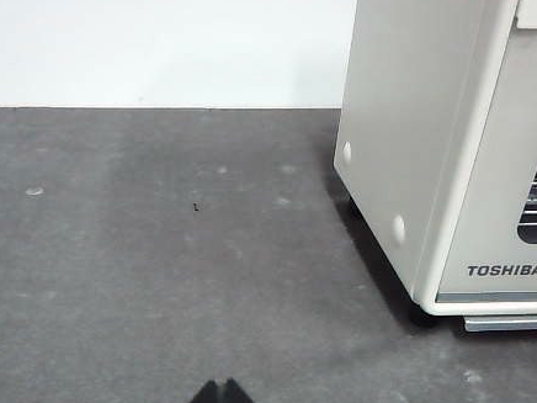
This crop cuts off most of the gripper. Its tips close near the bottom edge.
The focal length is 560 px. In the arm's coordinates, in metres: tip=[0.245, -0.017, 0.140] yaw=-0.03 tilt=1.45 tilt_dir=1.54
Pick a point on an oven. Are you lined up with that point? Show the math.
Oven: pixel (435, 148)
Going straight down, the gripper lands: below the picture
Error right in the picture ≈ 0.106 m
Error up in the picture ≈ 0.186 m
Picture right, in the arm's axes = (cos(yaw), sin(yaw)) = (cos(-0.03), sin(-0.03)) = (1.000, -0.030)
Picture up, in the arm's axes = (-sin(yaw), cos(yaw)) = (0.030, 1.000)
Move = error right × picture right + error up × picture up = 0.106 × (1.000, -0.030) + 0.186 × (0.030, 1.000) = (0.112, 0.183) m
Target = tip + move = (0.245, -0.017) + (0.112, 0.183) = (0.357, 0.166) m
Length of the move = √(0.112² + 0.183²) = 0.215 m
Lined up (within 0.02 m)? 0.215 ≥ 0.02, so no
